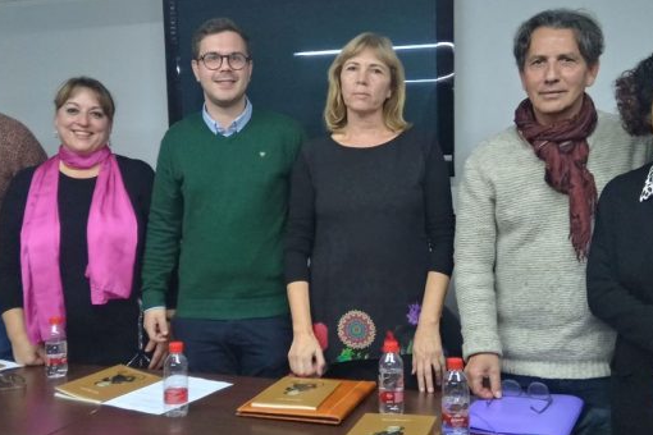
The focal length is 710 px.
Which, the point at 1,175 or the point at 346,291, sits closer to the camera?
the point at 346,291

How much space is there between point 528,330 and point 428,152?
0.55 m

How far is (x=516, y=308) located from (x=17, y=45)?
3.40 meters

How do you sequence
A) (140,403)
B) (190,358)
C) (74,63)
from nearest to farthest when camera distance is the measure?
(140,403), (190,358), (74,63)

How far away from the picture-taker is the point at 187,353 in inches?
83.3

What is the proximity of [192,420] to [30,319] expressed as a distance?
854 mm

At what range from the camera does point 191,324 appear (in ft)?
6.96

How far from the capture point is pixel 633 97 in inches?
66.2

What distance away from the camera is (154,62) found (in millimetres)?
3763

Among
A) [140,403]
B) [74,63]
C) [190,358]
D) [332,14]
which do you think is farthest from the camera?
[74,63]

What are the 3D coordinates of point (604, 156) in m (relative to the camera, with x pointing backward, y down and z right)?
(-1.78, -0.15, 0.70)

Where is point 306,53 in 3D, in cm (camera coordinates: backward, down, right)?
(-321, -75, -9)

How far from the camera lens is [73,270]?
218 centimetres

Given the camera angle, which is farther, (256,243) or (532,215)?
(256,243)

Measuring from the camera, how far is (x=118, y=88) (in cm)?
382

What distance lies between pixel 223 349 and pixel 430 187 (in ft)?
2.58

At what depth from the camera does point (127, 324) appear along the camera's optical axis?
7.32 feet

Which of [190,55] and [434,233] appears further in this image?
[190,55]

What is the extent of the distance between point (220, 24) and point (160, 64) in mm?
1716

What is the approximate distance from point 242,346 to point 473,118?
1737 mm

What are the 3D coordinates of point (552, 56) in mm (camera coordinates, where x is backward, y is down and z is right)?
(-1766, -402, 565)

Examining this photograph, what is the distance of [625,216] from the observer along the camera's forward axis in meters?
1.62

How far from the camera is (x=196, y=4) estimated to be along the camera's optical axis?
11.0 ft
